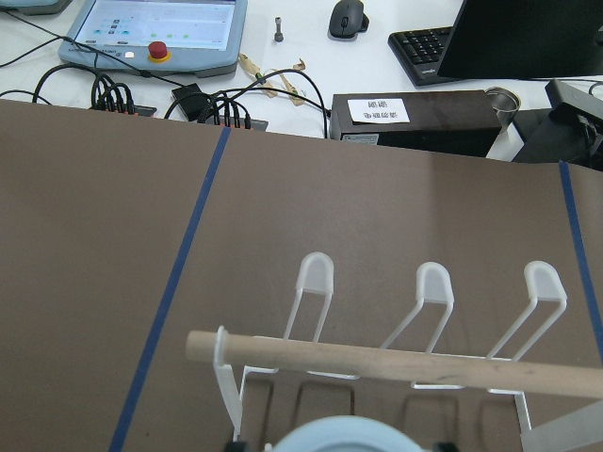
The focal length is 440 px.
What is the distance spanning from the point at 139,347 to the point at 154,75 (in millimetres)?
488

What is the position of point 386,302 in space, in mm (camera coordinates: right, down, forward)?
(78, 73, 406)

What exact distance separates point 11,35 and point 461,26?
0.78 meters

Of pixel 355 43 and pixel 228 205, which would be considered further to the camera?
pixel 355 43

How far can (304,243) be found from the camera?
1.439 feet

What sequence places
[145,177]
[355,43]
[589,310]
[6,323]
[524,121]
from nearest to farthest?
[6,323] → [589,310] → [145,177] → [524,121] → [355,43]

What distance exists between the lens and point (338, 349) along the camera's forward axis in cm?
20.3

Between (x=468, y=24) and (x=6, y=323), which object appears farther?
(x=468, y=24)

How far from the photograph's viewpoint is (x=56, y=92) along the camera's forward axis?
0.70 meters

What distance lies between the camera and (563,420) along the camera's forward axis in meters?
0.30

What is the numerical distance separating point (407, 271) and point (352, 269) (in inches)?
2.11

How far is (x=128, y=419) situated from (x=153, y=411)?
0.75 inches

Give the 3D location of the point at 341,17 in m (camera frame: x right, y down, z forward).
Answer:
(0.072, -0.385, 0.809)

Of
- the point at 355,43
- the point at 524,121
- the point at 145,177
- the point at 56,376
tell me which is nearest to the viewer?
the point at 56,376

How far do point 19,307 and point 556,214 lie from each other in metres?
0.54

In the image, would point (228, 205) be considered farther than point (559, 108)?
No

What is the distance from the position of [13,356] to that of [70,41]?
1.871 feet

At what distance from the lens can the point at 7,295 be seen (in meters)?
0.39

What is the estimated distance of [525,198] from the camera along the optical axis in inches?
19.03

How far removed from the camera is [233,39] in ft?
2.46

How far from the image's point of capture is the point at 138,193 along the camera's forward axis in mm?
465

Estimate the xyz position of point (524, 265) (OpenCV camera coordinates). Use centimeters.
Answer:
(22.1, 4.0, 43.5)

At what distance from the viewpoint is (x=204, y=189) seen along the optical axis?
0.47 meters
